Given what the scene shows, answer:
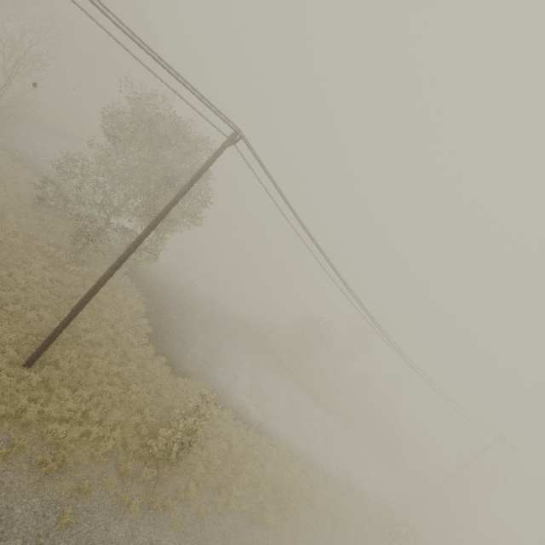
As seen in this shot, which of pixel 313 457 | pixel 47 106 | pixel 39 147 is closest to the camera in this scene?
pixel 313 457

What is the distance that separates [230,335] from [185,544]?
17020 mm

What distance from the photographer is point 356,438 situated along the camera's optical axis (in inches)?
1266

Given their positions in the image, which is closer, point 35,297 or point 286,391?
point 35,297

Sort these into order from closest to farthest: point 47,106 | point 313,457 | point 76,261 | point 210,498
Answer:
point 210,498
point 76,261
point 313,457
point 47,106

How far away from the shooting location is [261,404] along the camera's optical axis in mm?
22422

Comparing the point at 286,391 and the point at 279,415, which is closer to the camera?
the point at 279,415

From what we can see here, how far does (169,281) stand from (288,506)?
19.1m

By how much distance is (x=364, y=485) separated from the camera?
83.0ft

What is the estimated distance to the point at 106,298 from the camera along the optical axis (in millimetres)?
16609

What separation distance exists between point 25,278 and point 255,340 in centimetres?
2124

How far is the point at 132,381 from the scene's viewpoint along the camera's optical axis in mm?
13797

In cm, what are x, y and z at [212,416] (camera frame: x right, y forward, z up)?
(-366, 1662, -881)

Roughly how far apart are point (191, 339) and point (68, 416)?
10.9 m

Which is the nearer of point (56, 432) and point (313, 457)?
point (56, 432)

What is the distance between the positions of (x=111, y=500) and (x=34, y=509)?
2.33 metres

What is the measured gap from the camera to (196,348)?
20906 millimetres
